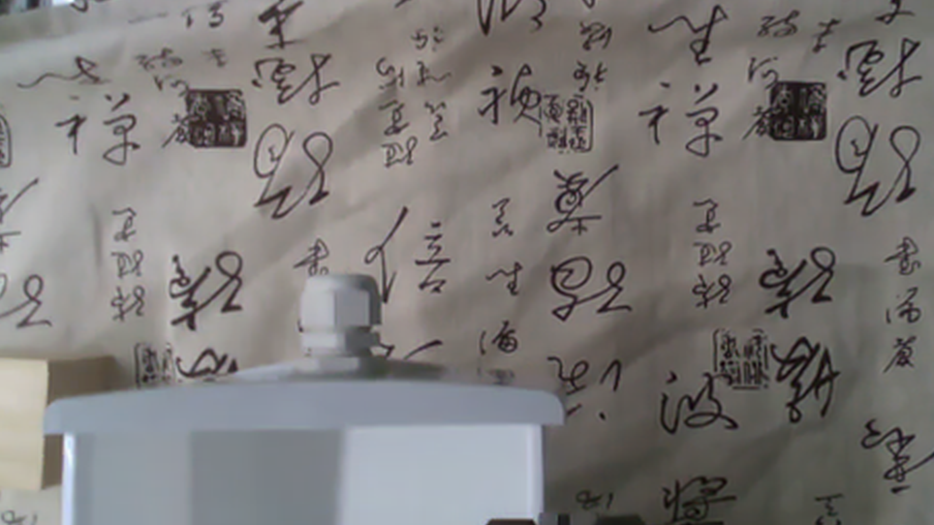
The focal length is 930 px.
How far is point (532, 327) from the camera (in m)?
0.482
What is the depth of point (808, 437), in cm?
48.0
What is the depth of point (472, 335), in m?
0.482
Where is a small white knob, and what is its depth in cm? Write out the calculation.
Position in the image: (337, 302)
Edge pixels: (300, 315), (379, 315)
Size in the image = 379 - 300 = 79 px
Real size ~ 2.6 cm
Distance from the camera = focal length * real size / size in the image = 930 * 2.6 / 79 = 30.6 cm
